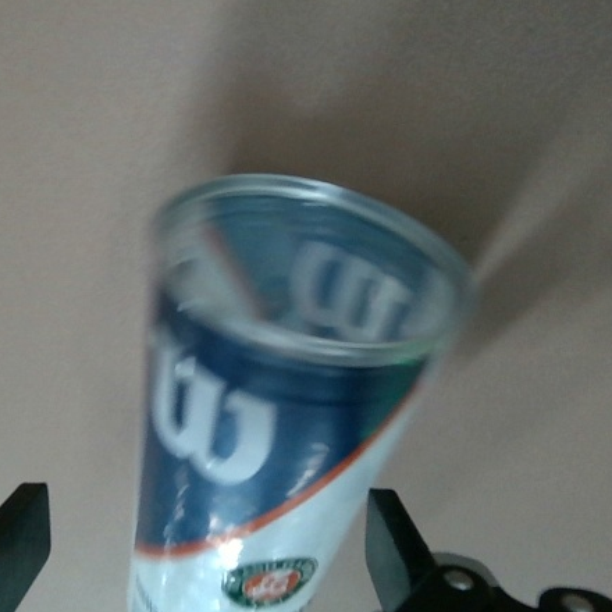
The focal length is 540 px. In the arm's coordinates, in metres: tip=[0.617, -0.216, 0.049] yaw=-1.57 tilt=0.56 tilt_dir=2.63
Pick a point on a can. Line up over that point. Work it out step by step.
Can: pixel (310, 305)
Where the gripper would land: (208, 518)
Gap right in the picture: about 0.026 m
Gap up in the picture: about 0.074 m
Picture right, in the arm's axes = (cos(yaw), sin(yaw)) = (cos(-1.57), sin(-1.57)) = (0.001, -1.000)
Picture up, in the arm's axes = (-sin(yaw), cos(yaw)) = (1.000, 0.001)
Move = gap right * picture right + gap up * picture up = 0.026 * (0.001, -1.000) + 0.074 * (1.000, 0.001) = (0.074, -0.026) m
Goal = tip + move = (0.617, -0.216) + (0.074, -0.026) = (0.691, -0.242) m
Length of the move = sqrt(0.074^2 + (-0.026)^2) = 0.078 m
Lined up before the move (within 0.02 m)? 0.078 >= 0.02, so no
